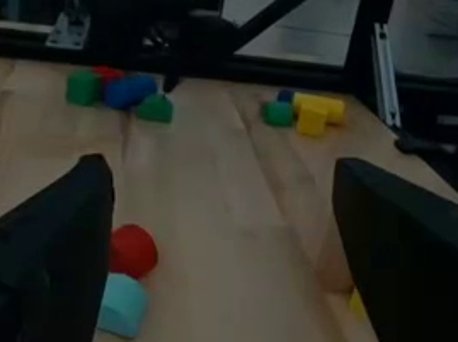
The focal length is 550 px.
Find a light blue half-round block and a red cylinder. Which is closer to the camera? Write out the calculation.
Light blue half-round block: pixel (123, 307), depth ≈ 31.5 cm
Red cylinder: pixel (135, 257), depth ≈ 36.2 cm
Comparison: 31.5 < 36.2
Closer to the camera: light blue half-round block
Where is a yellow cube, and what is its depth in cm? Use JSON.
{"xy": [312, 111], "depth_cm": 64.7}
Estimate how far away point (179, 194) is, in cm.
46.7
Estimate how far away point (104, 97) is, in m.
0.64
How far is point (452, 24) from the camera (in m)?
3.67
